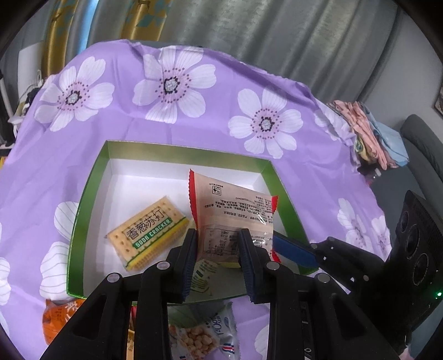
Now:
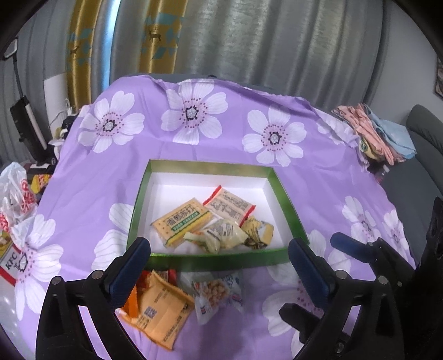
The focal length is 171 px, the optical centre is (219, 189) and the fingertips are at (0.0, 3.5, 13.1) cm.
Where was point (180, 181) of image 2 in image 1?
[147, 172]
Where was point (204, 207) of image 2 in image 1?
[178, 212]
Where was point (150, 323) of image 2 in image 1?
out of view
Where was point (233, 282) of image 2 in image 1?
[221, 325]
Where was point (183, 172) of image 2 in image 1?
[151, 160]
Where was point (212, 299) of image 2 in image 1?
[195, 353]
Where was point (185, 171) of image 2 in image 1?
[154, 158]
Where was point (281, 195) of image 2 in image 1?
[281, 197]
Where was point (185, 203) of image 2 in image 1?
[153, 205]
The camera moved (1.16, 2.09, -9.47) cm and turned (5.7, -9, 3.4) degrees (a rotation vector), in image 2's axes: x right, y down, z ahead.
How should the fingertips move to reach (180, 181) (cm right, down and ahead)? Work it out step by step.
Match in image 1: (147, 172)
Lens distortion: too large to triangulate
Depth by eye ≈ 36.5 cm
Right of the camera ≈ -8.6 cm
Down from the camera ≈ -1.6 cm
Offset = (right, down, depth) − fingertips = (-8.6, -1.6, 36.5) − (0.0, 3.5, 13.1) = (-8.6, -5.1, 23.4) cm
Would closing now pinch that exact spot? no
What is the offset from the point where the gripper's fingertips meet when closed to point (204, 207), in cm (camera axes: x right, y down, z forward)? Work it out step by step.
Match in image 1: (178, 212)
Lens distortion: small
With the camera's turn undone = (178, 212) rotated by (-5.7, 9, -3.4) degrees = (207, 230)
Disparity in y = 230 − 207 = 23 px
Pixels from centre = 230 − 189 = 41 px
Depth = (focal length × move down − pixels from centre × move ahead) / disparity = (171 × 2.09 − 41 × (-9.47)) / 23 = (357.39 − (-388.27)) / 23 = 745.66 / 23 = 32.4 cm
Right of the camera ≈ -3.0 cm
Down from the camera ≈ 3.5 cm
Offset = (right, down, depth) − fingertips = (-3.0, 3.5, 32.4) − (0.0, 3.5, 13.1) = (-3.0, 0.0, 19.3) cm
Would closing now pinch that exact spot? no
